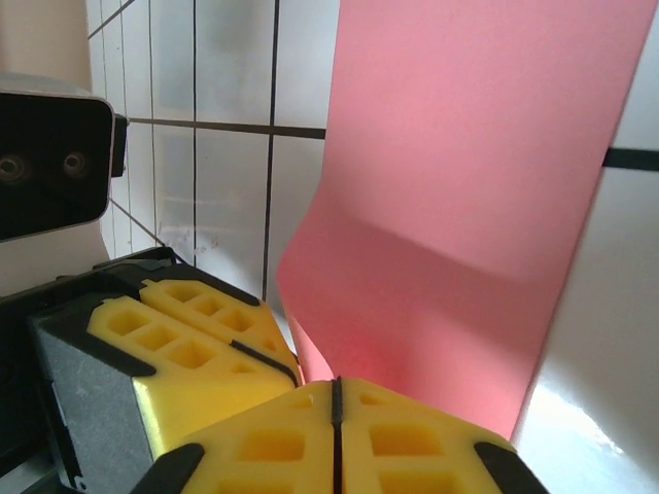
Question: Which one's further back, the paper located at (x=463, y=185) or the spot at pixel (x=236, y=422)? Use a full sentence.
Answer: Of the paper located at (x=463, y=185) and the spot at pixel (x=236, y=422), the one sitting further away is the paper located at (x=463, y=185).

Question: From the camera, how far is the spot at pixel (x=417, y=270)? A rough figure will do. Use a full sentence.
Answer: The range from the camera to the spot at pixel (x=417, y=270) is 12 centimetres.

Question: Measure how much further back the spot at pixel (x=313, y=363) is relative to the spot at pixel (x=597, y=395). A rough figure will do. Use a full sentence.
Answer: The spot at pixel (x=313, y=363) is more remote from the camera than the spot at pixel (x=597, y=395) by 9 centimetres.

Question: Find the distance between the spot at pixel (x=172, y=295) and the camera. A rough figure will do. Use a full sentence.
Answer: From where the picture was taken, the spot at pixel (x=172, y=295) is about 14 centimetres away.

Question: I need the actual distance from the paper located at (x=463, y=185) to the spot at pixel (x=236, y=422), not the on-screen one. A rough figure will do. Use a full sentence.
Answer: A straight line from the paper located at (x=463, y=185) to the spot at pixel (x=236, y=422) would be 8 centimetres long.

Question: Say the depth of the spot at pixel (x=487, y=380). A rough figure will do. Use a full sentence.
Answer: Relative to the camera, the spot at pixel (x=487, y=380) sits at a depth of 11 centimetres.

